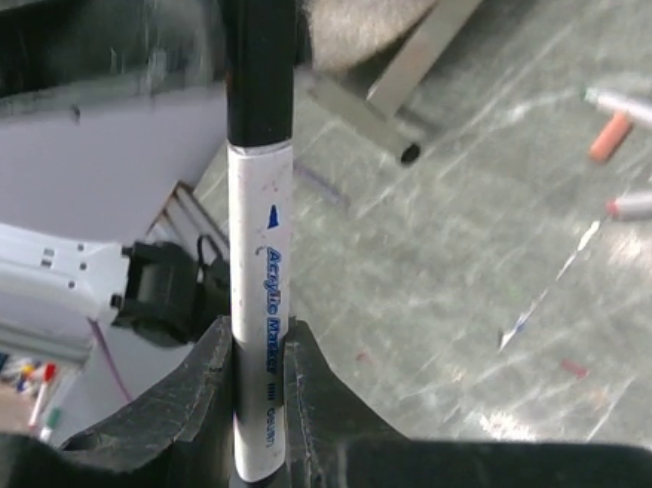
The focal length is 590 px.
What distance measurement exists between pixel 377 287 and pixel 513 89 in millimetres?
194

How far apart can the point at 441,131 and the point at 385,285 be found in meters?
0.144

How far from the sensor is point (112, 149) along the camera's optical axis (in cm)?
75.7

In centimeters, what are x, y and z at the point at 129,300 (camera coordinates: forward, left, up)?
(49.2, 17.0, -4.9)

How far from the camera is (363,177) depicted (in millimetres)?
569

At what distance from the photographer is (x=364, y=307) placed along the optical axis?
1.663ft

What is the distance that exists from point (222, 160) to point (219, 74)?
0.692 m

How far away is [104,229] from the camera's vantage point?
0.813 metres

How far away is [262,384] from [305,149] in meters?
0.546

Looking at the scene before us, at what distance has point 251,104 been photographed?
0.100 meters

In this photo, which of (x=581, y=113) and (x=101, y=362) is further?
(x=101, y=362)

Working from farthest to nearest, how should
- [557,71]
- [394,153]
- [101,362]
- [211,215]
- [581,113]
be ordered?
[101,362]
[211,215]
[394,153]
[557,71]
[581,113]

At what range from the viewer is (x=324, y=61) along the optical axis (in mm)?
590

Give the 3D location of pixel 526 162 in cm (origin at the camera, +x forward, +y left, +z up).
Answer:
(44.9, -14.9, 6.1)

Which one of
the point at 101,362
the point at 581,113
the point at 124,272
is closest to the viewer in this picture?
the point at 581,113

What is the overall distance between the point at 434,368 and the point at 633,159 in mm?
195

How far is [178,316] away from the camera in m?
0.508

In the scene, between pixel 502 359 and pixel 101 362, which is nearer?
pixel 502 359

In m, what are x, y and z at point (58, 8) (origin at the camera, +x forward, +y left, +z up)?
(0.116, 0.055, 0.049)

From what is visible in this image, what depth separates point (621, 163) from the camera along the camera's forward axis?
0.398 metres

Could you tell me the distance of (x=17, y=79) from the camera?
134 mm

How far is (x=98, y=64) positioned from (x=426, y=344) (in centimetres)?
37.7

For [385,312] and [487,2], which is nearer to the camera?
[385,312]
